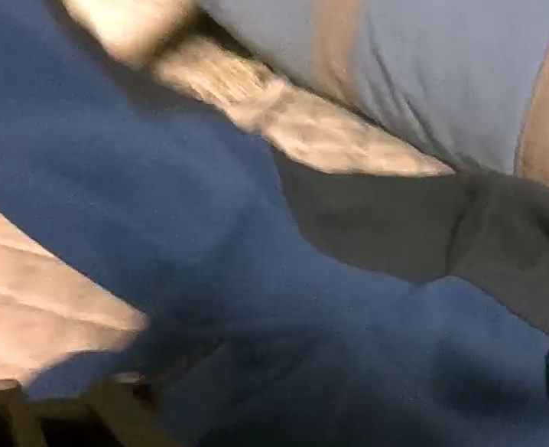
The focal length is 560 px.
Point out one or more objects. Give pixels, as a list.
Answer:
- blue-and-charcoal fleece jacket (320, 353)

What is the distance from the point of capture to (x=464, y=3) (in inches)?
13.91

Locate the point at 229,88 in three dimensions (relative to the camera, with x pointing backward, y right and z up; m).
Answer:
(-0.467, -0.040, 0.111)

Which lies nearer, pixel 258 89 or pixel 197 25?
pixel 258 89

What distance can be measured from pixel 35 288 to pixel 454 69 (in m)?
0.303

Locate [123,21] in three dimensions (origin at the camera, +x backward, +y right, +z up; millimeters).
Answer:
(-505, -149, 186)

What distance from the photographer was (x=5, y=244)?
326 mm

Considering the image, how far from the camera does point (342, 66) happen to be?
1.507 ft

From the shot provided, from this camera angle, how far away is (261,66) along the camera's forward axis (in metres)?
0.491

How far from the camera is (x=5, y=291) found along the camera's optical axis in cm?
29.6

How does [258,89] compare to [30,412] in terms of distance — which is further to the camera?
[258,89]

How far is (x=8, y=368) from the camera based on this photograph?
0.254 metres

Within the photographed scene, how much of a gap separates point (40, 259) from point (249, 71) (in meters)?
0.253

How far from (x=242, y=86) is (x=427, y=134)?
16.0cm

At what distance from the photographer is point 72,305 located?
28.4 centimetres

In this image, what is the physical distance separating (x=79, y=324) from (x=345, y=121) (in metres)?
0.267

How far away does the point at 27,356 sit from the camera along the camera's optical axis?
25.9cm
